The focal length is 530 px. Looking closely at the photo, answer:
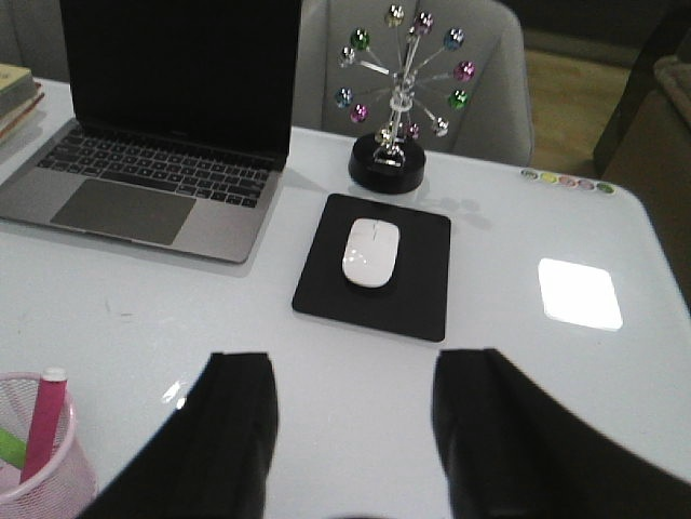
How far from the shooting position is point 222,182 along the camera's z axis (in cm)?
67.4

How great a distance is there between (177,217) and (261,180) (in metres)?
0.12

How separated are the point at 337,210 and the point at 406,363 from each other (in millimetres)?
233

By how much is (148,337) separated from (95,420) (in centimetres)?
8.7

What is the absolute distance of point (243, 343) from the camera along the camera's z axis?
514 mm

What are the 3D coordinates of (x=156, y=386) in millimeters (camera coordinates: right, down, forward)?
(-164, 122, 471)

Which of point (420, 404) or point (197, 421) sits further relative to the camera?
point (420, 404)

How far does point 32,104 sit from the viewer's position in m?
0.72

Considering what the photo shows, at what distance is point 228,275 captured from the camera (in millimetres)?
576

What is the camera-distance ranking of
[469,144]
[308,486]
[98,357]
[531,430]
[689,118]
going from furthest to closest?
[689,118] > [469,144] > [98,357] > [308,486] > [531,430]

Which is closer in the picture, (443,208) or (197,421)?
(197,421)

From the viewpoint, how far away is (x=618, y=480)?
0.07m

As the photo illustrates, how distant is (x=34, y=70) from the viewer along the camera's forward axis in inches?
41.54

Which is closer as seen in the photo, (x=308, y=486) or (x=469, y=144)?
(x=308, y=486)

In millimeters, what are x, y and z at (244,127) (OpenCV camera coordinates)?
(-130, -160, 712)

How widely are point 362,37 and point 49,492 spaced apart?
20.68 inches

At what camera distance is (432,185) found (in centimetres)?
74.1

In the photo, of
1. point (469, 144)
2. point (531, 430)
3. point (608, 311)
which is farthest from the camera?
point (469, 144)

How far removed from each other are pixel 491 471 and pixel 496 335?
1.644 feet

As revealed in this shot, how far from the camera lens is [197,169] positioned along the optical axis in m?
0.69

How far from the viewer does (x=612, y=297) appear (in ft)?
2.03

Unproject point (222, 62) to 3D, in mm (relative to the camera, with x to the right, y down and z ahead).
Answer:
(-149, -231, 668)

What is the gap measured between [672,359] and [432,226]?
294mm
